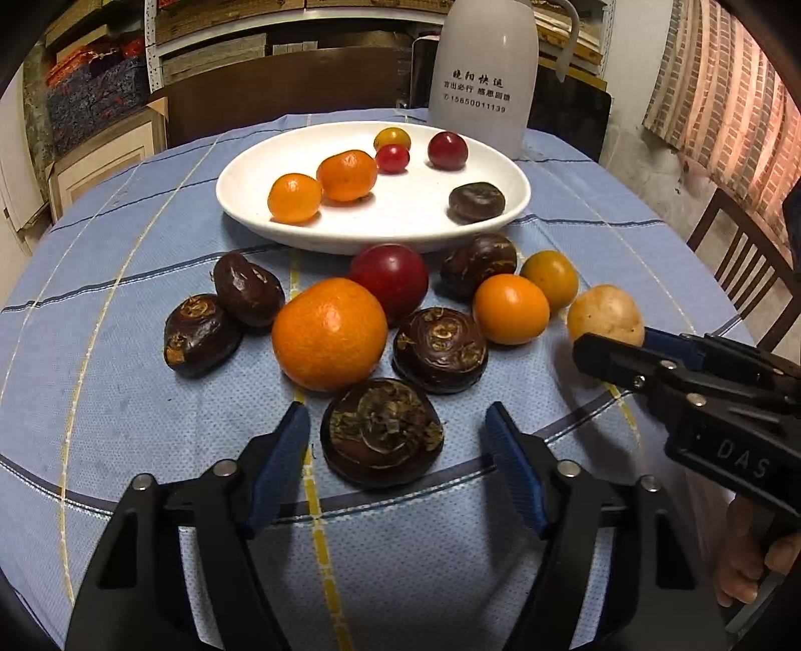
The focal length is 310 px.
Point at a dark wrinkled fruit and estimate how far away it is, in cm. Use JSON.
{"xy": [382, 434], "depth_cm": 9.8}
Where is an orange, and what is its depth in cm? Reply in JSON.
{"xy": [329, 333], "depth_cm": 10.5}
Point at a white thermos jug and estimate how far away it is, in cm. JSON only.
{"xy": [499, 95], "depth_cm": 27.2}
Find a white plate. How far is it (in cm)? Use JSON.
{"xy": [407, 207], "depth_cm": 22.3}
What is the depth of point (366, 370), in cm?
11.4
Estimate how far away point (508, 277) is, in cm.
14.4
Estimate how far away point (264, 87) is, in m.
0.723
